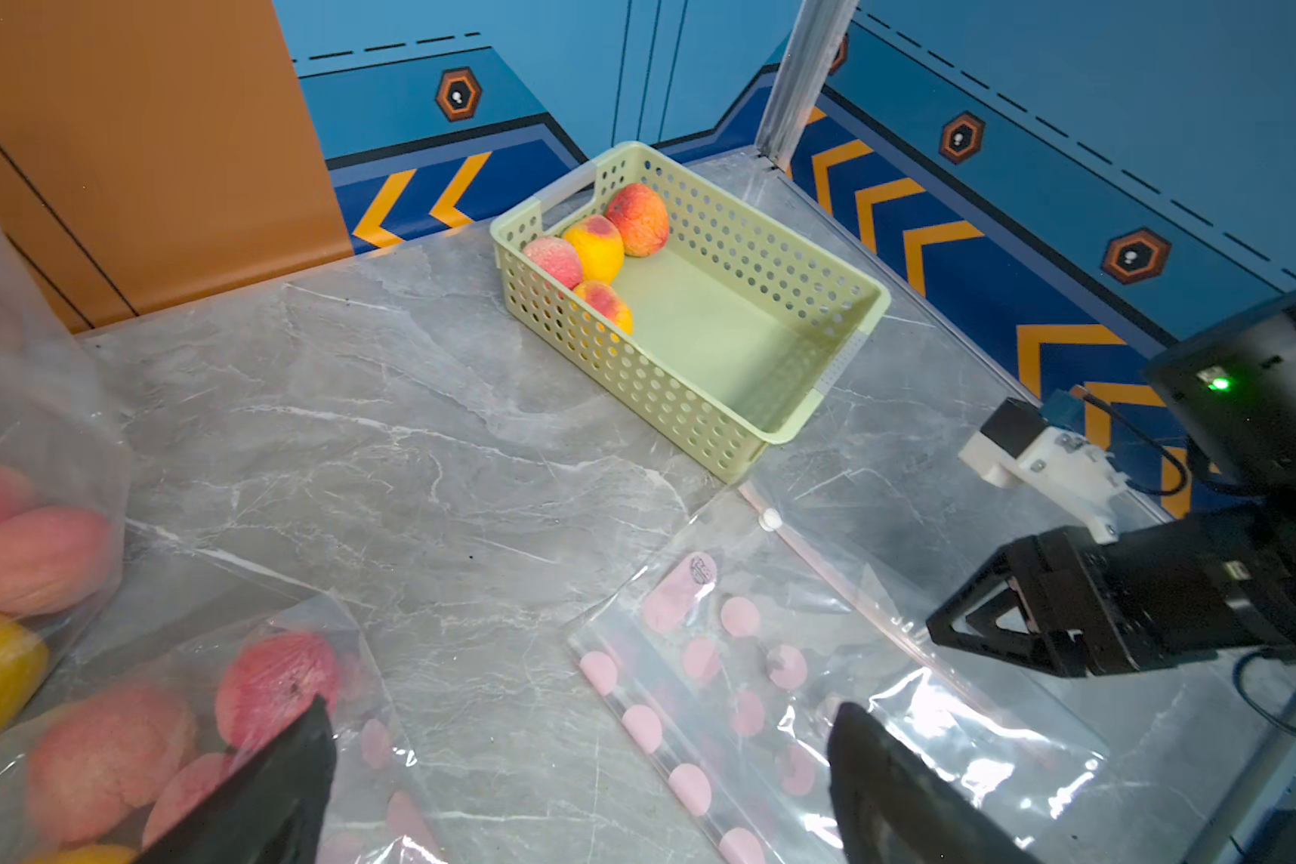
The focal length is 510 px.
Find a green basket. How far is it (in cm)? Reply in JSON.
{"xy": [756, 316], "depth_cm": 52.3}
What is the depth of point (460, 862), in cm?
28.6
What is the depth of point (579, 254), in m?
0.475
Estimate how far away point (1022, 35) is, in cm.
48.1
